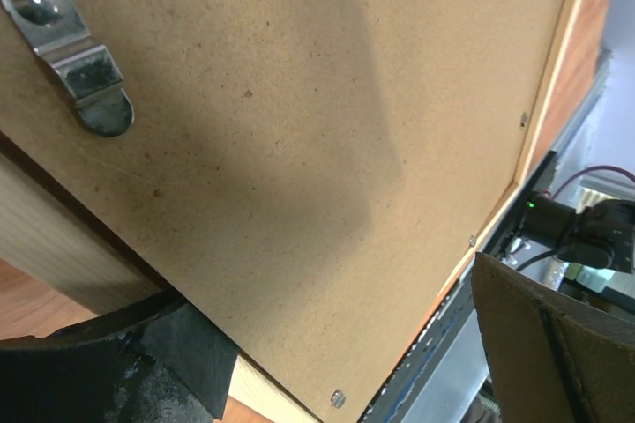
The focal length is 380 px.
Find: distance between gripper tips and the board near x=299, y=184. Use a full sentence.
Measured at the fingertips, my distance to the board near x=299, y=184 is 39 millimeters.
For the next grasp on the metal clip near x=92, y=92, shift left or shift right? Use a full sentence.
Aligning the TCP with the metal clip near x=92, y=92 requires a shift to the left.
